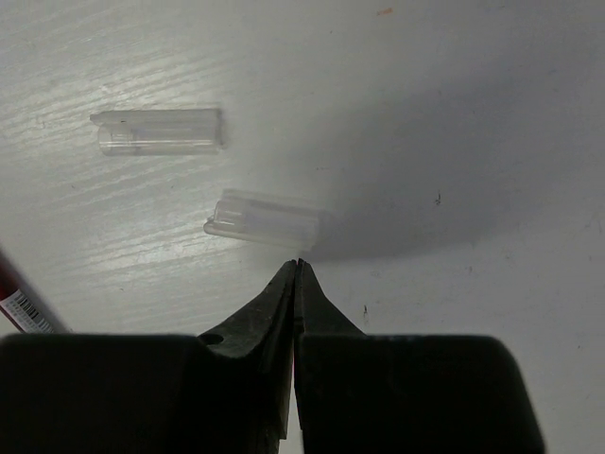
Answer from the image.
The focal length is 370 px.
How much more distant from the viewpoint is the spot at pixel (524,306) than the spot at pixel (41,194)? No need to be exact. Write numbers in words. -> thirty millimetres
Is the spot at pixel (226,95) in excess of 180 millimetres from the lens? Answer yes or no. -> no
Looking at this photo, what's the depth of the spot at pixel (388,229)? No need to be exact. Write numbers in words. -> one hundred fifty-one millimetres
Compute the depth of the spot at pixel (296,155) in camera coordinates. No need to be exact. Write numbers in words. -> one hundred thirty-seven millimetres
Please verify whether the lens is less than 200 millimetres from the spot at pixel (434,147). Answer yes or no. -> yes
